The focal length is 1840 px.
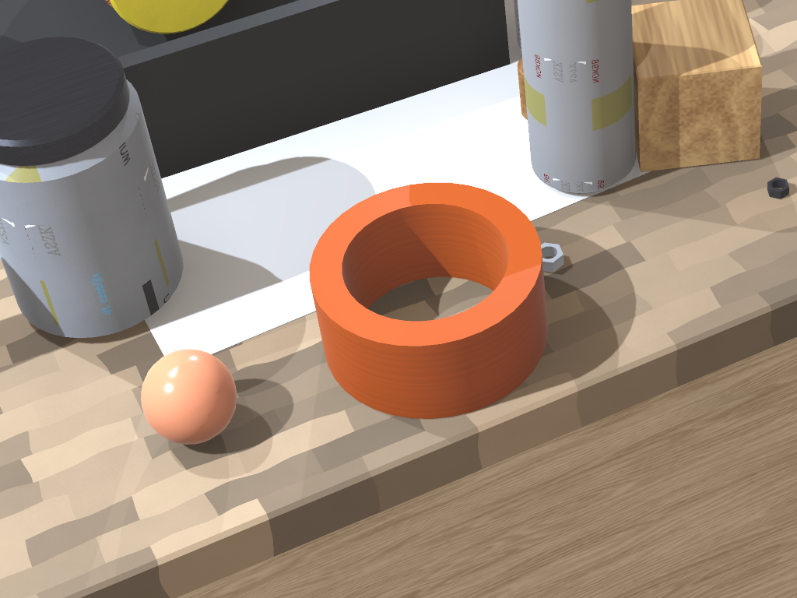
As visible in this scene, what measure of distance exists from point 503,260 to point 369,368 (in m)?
0.087

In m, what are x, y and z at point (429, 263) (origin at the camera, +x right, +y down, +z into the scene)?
(0.015, -0.017, 0.884)

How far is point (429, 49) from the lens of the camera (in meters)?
0.974

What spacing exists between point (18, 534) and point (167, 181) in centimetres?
23.3

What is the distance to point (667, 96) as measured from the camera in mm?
892

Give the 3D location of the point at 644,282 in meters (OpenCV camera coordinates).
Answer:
(0.117, -0.008, 0.873)

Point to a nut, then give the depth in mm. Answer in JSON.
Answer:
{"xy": [554, 253], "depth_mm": 889}

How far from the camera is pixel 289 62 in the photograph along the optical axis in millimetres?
947

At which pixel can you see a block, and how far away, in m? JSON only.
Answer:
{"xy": [695, 84], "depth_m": 0.888}

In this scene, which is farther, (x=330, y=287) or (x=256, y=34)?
(x=256, y=34)

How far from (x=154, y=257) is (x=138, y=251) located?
0.53 inches

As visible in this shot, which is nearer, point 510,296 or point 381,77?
point 510,296

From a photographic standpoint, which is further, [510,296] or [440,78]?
[440,78]

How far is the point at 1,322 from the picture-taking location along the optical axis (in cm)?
90.4

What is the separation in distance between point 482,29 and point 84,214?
0.262m

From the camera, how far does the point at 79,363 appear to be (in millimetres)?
878

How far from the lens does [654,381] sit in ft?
2.791

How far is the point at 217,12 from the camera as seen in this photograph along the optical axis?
103.7 cm

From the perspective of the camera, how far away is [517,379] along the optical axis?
83.1 centimetres
